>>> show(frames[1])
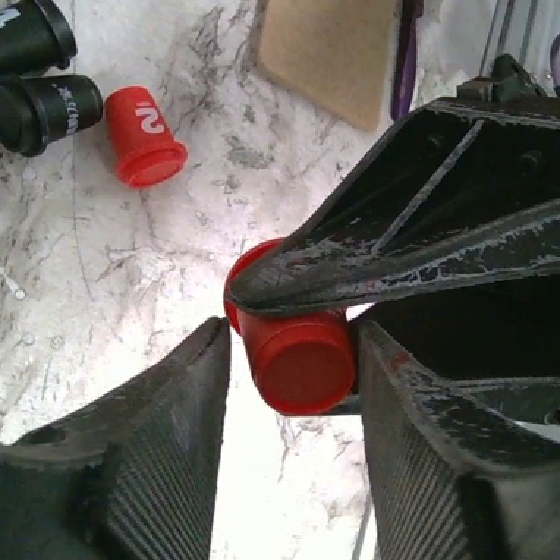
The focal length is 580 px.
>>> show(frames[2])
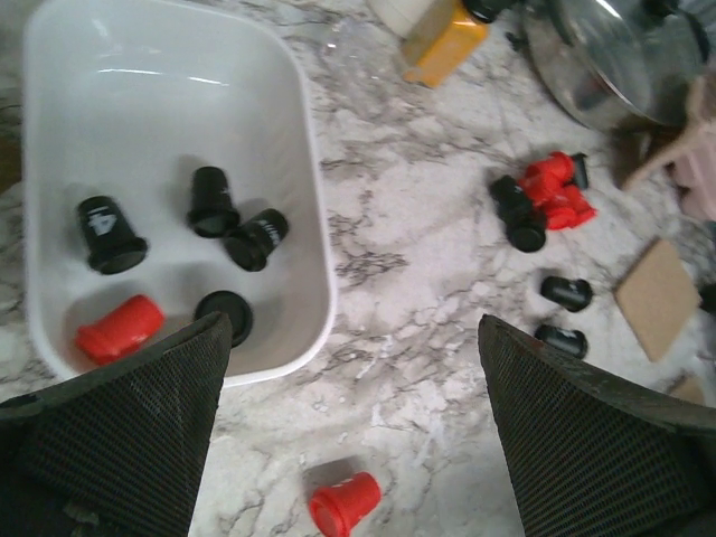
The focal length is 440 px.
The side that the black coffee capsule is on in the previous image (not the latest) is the left.
